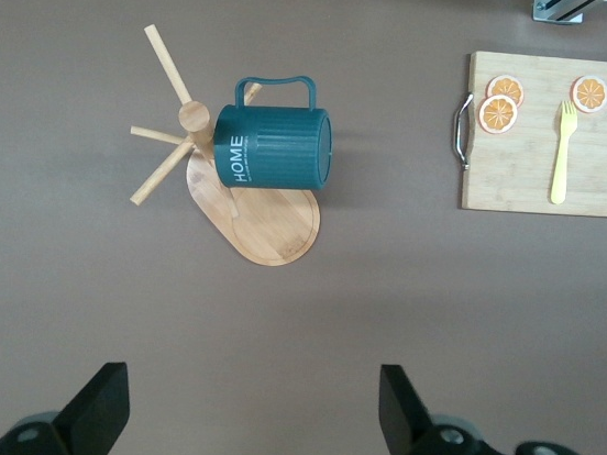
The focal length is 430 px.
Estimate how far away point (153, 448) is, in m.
0.632
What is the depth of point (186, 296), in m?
0.627
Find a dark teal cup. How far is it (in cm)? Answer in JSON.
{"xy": [277, 147], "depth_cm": 38.0}
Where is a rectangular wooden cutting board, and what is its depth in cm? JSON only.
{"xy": [525, 168], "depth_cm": 64.9}
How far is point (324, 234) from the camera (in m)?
0.642
